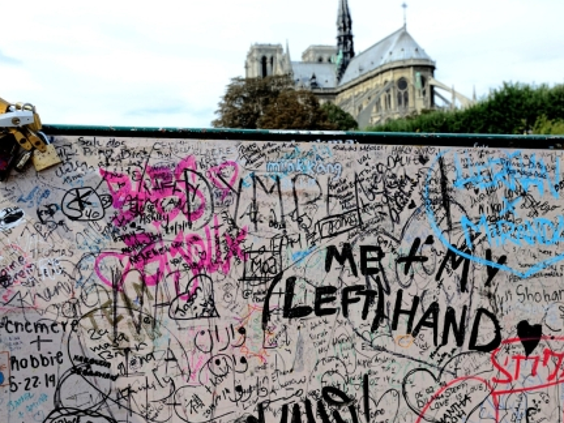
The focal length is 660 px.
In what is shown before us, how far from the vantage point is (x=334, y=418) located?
4.24 meters

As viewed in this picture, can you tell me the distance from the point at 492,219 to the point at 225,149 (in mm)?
1933

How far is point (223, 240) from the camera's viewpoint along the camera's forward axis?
4.08 metres

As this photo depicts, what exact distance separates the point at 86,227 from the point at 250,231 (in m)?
0.99

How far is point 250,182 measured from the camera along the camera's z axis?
4158 mm

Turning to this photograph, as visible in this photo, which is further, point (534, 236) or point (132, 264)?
point (534, 236)

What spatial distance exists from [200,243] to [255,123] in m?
51.8

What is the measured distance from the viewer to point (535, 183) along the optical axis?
186 inches

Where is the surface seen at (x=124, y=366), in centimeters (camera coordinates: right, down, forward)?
(-93, 92, 387)

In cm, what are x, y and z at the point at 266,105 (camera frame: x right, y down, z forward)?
(-125, -884, 5440)

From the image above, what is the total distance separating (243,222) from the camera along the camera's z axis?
4124 millimetres

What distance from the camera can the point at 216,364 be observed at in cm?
402

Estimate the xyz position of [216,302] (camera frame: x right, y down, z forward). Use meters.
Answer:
(-0.41, 0.56, 4.04)

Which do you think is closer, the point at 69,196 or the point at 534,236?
the point at 69,196

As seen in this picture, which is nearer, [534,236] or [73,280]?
[73,280]

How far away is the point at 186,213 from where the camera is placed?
403 cm

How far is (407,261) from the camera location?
4400 millimetres

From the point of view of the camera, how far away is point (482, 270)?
454 centimetres

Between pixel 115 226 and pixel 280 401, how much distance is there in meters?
1.50

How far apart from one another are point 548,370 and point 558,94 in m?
21.2

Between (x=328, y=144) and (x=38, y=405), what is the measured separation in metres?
2.38
